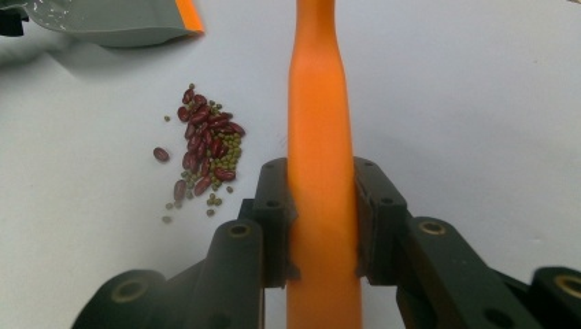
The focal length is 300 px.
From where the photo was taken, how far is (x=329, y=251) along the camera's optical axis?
0.275 ft

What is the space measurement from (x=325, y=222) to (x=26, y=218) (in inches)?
9.74

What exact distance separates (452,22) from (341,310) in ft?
0.90

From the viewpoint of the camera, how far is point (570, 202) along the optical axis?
170 mm

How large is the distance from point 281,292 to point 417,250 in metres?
0.12

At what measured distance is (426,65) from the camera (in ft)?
0.78

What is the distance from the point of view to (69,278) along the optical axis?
0.19 meters

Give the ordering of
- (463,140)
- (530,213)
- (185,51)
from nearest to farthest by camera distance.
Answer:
(530,213) → (463,140) → (185,51)

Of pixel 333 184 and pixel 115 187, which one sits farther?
pixel 115 187

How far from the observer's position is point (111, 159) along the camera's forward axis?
238 mm

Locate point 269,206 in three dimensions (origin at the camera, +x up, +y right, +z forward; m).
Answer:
(-0.011, -0.006, 0.079)

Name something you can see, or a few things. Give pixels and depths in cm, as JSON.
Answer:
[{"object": "brush handle", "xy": [318, 103], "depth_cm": 9.9}, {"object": "dustpan", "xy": [117, 21], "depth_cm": 33.0}, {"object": "beans", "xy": [206, 147], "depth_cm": 22.4}]

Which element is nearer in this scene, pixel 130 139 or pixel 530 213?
pixel 530 213

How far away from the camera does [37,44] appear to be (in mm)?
344

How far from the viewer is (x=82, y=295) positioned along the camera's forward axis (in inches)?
7.24

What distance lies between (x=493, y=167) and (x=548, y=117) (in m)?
0.06

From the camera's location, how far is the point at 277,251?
77 millimetres

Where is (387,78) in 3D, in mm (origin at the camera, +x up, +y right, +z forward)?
(68, 77, 237)
